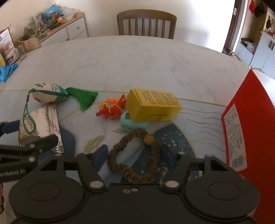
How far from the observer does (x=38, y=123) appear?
0.154 m

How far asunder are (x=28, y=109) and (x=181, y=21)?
114.3 centimetres

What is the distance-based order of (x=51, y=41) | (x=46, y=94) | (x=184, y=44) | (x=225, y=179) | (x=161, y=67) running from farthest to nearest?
(x=51, y=41) > (x=184, y=44) > (x=161, y=67) > (x=46, y=94) > (x=225, y=179)

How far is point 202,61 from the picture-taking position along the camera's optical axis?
299mm

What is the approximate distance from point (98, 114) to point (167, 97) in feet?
0.345

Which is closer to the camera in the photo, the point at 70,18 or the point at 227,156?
the point at 227,156

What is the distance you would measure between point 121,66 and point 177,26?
0.932 m

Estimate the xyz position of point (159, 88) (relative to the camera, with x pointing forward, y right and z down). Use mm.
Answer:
(235, 46, -54)

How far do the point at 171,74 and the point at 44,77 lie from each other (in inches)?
13.21

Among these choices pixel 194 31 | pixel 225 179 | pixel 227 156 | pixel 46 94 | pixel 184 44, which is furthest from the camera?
pixel 194 31

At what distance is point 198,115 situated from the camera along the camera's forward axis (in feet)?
0.654

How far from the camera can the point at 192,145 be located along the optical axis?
0.169 meters

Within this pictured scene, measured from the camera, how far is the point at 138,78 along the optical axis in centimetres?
25.2

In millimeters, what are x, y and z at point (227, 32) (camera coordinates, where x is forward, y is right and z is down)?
(725, 828, -760)

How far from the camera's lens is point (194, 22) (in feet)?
2.477

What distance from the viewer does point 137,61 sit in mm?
291

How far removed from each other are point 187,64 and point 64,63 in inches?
13.50

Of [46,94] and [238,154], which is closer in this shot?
[238,154]

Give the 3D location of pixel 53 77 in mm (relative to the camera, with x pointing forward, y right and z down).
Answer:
(276, -216, -107)

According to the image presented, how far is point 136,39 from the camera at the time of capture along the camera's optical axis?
0.374 m

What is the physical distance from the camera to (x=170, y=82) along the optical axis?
246 mm

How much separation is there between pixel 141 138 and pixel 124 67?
0.581ft

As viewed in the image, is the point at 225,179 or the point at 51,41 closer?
the point at 225,179
